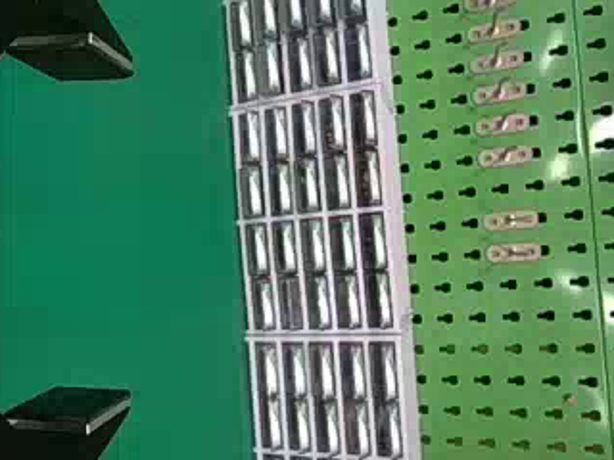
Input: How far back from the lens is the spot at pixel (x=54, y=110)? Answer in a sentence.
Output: The depth is 35.5 centimeters.
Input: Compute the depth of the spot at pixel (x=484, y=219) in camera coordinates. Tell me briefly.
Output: About 63.3 centimeters from the camera.
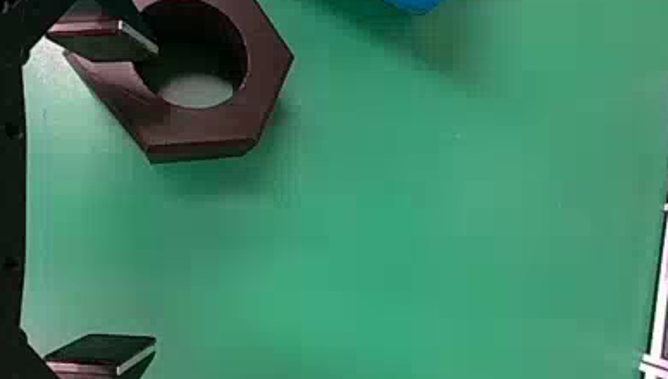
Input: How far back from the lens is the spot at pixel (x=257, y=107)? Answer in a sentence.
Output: The depth is 17.9 centimeters.
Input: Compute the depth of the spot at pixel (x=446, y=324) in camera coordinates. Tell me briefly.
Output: About 27.7 centimeters from the camera.
